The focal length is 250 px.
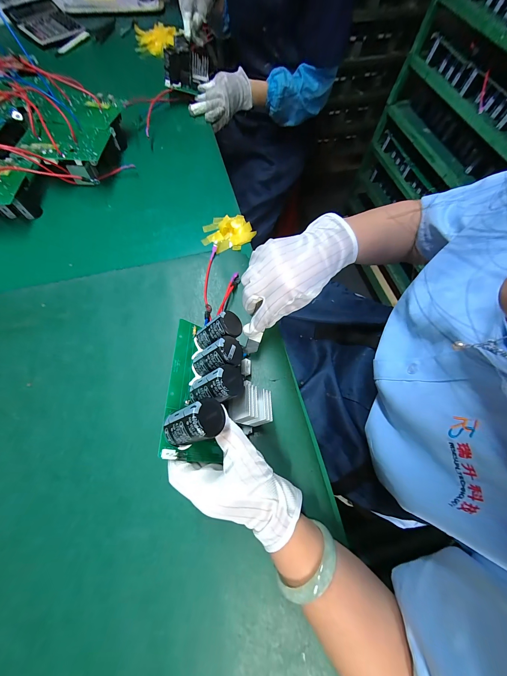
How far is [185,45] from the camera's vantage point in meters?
0.564

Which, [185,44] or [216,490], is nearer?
[216,490]

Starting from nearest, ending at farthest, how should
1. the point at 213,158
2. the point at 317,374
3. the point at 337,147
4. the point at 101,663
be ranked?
the point at 101,663 → the point at 317,374 → the point at 213,158 → the point at 337,147

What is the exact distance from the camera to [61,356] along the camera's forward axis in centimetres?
35.7

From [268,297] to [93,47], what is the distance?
3.273 feet

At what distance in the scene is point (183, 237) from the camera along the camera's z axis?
0.451 metres

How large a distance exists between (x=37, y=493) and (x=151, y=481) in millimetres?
137

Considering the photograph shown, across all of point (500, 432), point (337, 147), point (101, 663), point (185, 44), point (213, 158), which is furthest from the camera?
point (337, 147)

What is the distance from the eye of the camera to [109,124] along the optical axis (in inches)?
19.15

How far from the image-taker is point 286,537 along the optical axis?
0.230m

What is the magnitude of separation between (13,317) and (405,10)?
5.399ft

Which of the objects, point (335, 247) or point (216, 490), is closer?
point (216, 490)

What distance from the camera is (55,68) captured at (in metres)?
0.677

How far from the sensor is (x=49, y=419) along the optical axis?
323 millimetres

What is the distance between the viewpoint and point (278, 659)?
245 millimetres

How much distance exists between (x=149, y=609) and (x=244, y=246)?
19.46 inches

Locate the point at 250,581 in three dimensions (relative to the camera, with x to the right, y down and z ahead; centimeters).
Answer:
(-0.4, 26.8, 26.9)

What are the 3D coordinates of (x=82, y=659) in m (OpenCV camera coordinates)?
(-0.167, 0.314, 0.239)

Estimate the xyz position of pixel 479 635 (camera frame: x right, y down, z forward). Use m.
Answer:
(0.152, 0.200, 0.165)

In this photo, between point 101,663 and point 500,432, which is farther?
point 101,663

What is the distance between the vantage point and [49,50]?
0.658 meters

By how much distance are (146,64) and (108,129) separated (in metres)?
0.444
